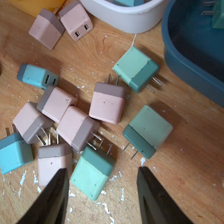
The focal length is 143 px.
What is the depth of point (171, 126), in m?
0.161
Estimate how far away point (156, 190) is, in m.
0.072
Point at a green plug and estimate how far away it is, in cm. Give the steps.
Position in the image: (91, 174)
Endpoints: (76, 165), (107, 180)
Size in the image = √((107 − 76)² + (180 − 165)²) = 34 px
Real size ≈ 4.1 cm
Distance = focal length × real size ÷ size in the image = 143 × 4.1 ÷ 34 = 17.2 cm
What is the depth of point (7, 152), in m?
0.207
